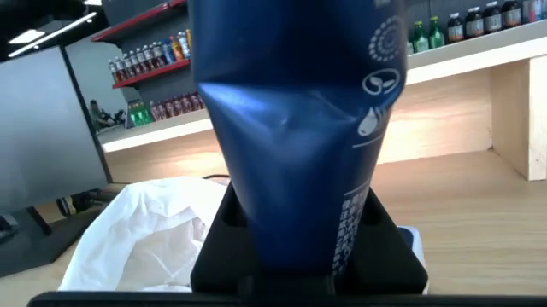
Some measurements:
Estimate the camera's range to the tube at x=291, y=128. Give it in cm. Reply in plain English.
In this image, the depth of the tube at x=291, y=128 is roughly 5.1 cm.

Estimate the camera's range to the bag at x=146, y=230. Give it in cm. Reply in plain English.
In this image, the depth of the bag at x=146, y=230 is roughly 46.1 cm.

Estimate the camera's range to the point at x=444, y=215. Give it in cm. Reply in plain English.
In this image, the depth of the point at x=444, y=215 is roughly 35.7 cm.

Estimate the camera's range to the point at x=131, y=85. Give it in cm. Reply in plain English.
In this image, the depth of the point at x=131, y=85 is roughly 214.4 cm.

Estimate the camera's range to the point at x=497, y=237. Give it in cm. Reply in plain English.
In this image, the depth of the point at x=497, y=237 is roughly 30.2 cm.

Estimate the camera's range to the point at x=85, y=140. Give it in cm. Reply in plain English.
In this image, the depth of the point at x=85, y=140 is roughly 57.7 cm.

